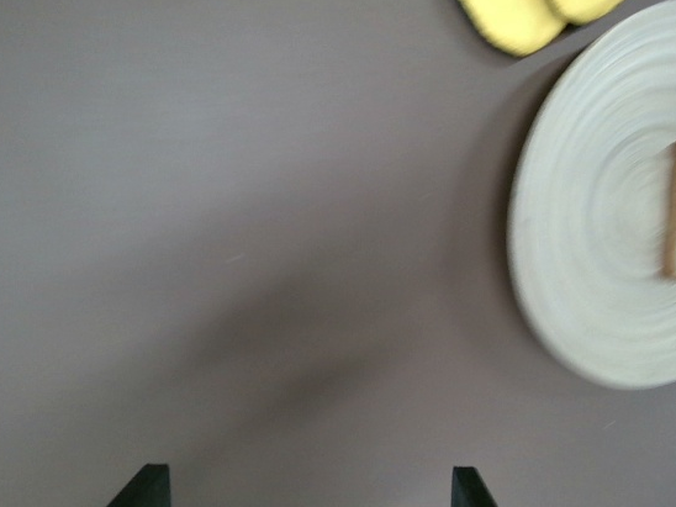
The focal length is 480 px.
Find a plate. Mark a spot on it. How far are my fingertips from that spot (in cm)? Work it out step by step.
Where the fingertips would meet: at (313, 476), depth ≈ 16.4 cm
Plate: at (653, 85), depth ≈ 37.1 cm
Forward = object depth - fingertip depth = 37.1 - 16.4 = 20.7 cm
Right of the fingertips ≈ 25.3 cm
Down from the fingertips ≈ -22.6 cm
Straight-line distance = √(forward² + right² + down²) = √(20.7² + 25.3² + (-22.6)²) = 39.7 cm
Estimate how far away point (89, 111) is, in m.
0.290
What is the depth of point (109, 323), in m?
0.316
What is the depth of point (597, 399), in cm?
44.0
